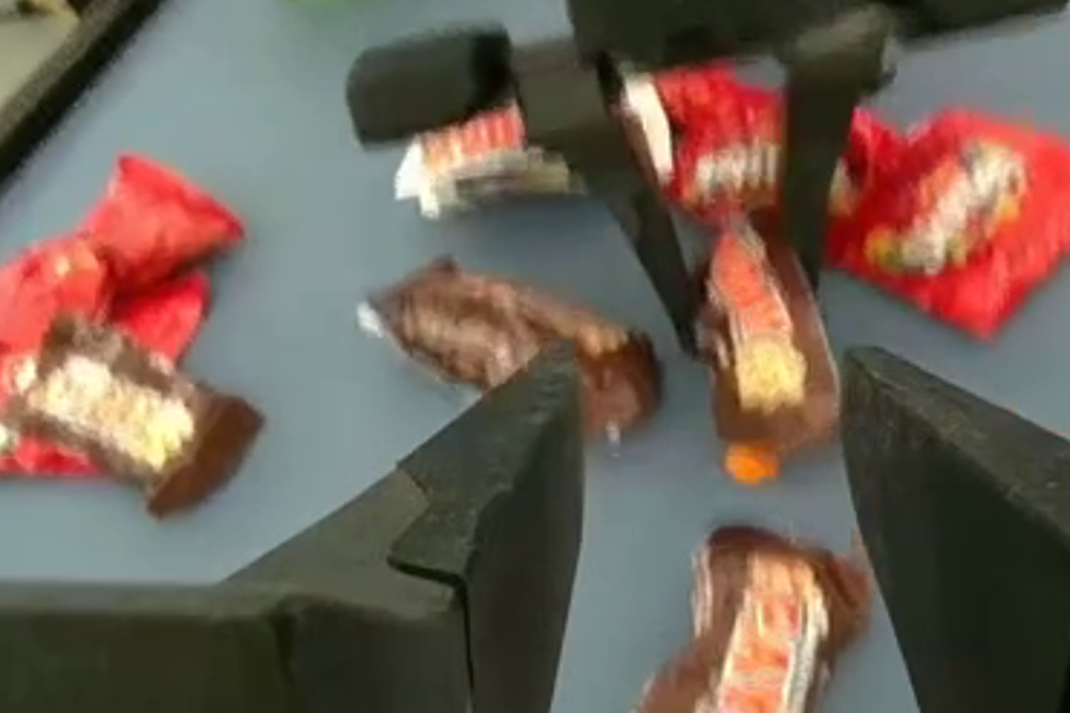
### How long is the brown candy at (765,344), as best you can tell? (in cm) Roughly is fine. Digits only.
7

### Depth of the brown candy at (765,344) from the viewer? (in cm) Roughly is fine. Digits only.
24

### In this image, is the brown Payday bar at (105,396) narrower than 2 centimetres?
no

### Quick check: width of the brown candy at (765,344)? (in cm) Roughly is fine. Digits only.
3

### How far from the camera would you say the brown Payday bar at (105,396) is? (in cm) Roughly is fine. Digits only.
29

